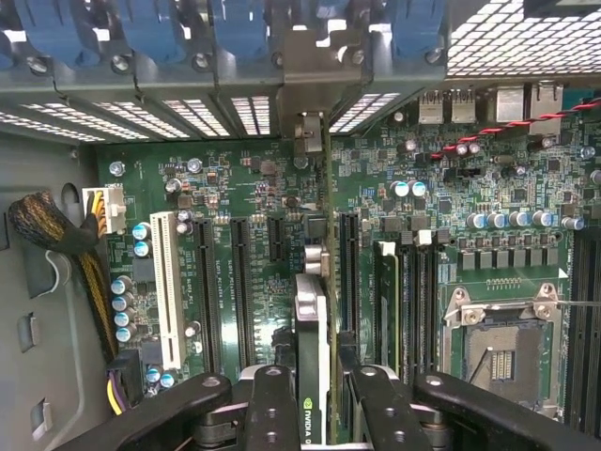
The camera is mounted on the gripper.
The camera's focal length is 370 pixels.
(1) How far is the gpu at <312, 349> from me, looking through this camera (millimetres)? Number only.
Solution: 133
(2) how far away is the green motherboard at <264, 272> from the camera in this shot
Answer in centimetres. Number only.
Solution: 21.3
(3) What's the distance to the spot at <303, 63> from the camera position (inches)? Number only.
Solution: 3.7
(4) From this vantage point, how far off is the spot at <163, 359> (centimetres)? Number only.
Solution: 20.2
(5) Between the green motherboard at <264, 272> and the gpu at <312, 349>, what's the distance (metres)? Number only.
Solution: 0.086
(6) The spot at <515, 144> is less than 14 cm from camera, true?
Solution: No
